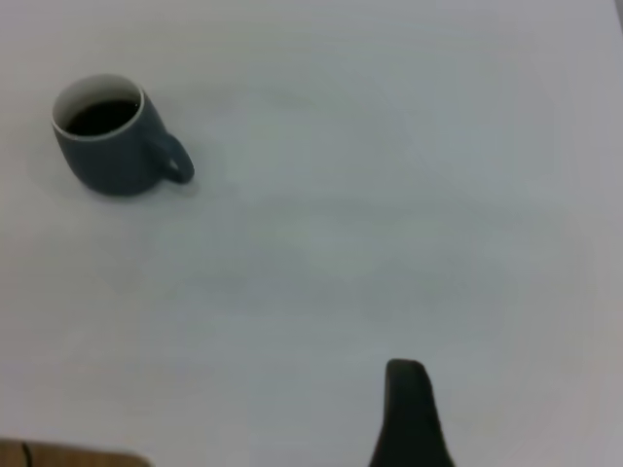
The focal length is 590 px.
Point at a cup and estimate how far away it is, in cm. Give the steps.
Position in the image: (113, 150)
Edge pixels: (73, 172), (158, 113)
Apparent span = sqrt((158 - 73)**2 + (172 - 113)**2) = 103 px
Actual span ~ 9.3 cm
Distance = focal length * actual span / apparent span = 590 * 9.3 / 103 = 53.3 cm
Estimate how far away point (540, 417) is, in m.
0.463
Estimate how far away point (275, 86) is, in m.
0.644
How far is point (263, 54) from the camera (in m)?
0.667
